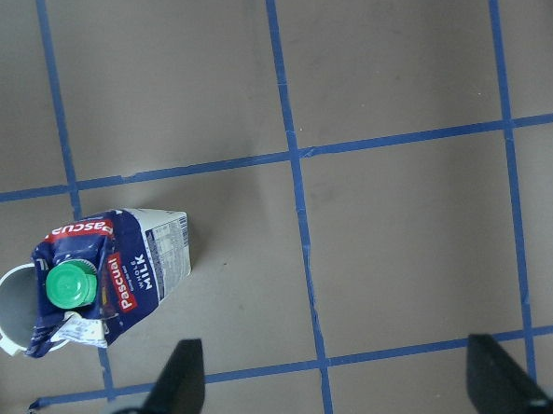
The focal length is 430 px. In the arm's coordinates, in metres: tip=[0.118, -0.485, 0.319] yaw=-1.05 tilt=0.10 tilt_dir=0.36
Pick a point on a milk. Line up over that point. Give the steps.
Milk: pixel (102, 279)
Where the gripper would land: (307, 238)
Offset right in the picture ≈ -0.145 m
Offset up in the picture ≈ -0.002 m
Picture right, in the arm's axes = (cos(yaw), sin(yaw)) = (cos(-1.05), sin(-1.05)) = (0.498, -0.867)
Picture up, in the arm's axes = (-sin(yaw), cos(yaw)) = (0.867, 0.498)
Move = offset right * picture right + offset up * picture up = -0.145 * (0.498, -0.867) + (-0.002) * (0.867, 0.498) = (-0.074, 0.125) m
New position = tip + move = (0.118, -0.485) + (-0.074, 0.125) = (0.044, -0.360) m
Distance to move = sqrt((-0.074)^2 + 0.125^2) = 0.145 m
Lined up to begin with (within 0.02 m)? 0.145 >= 0.02, so no
